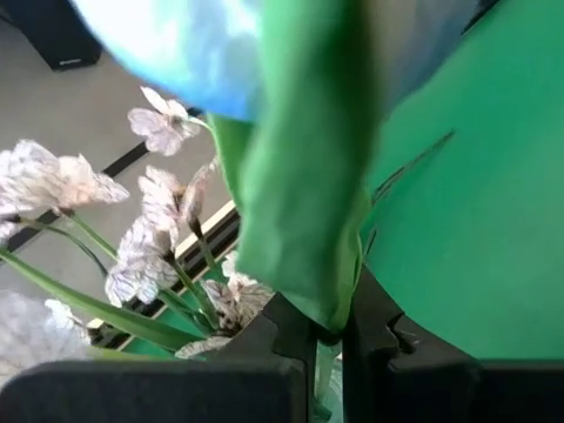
[request] Say which is more distant from the camera: the point at [267, 336] or the point at [458, 163]. Answer in a sentence.
[reply] Of the point at [267, 336] and the point at [458, 163], the camera is farther from the point at [458, 163].
[request] How far away does the point at [420, 216] sit from the point where this was shot? Answer in a sentence.
[reply] Relative to the camera, the point at [420, 216] sits at a depth of 376mm.
[request] Tell me how far into the scene the point at [98, 105] sits, measured from the camera. Tell me briefly.
[reply] The camera is separated from the point at [98, 105] by 1831mm.
[request] Would you say the point at [205, 138] sits under 2300mm away from the camera? Answer yes or no.
[reply] Yes.
[request] Of the point at [364, 403] and the point at [128, 377], which is a longer way from the camera? Answer in a sentence.
[reply] Of the point at [364, 403] and the point at [128, 377], the more distant from the viewpoint is the point at [364, 403].
[request] How far off is the point at [205, 138] from the point at [364, 403]? Answer in a sentence.
[reply] As the crow flies, the point at [364, 403] to the point at [205, 138] is 1632mm.
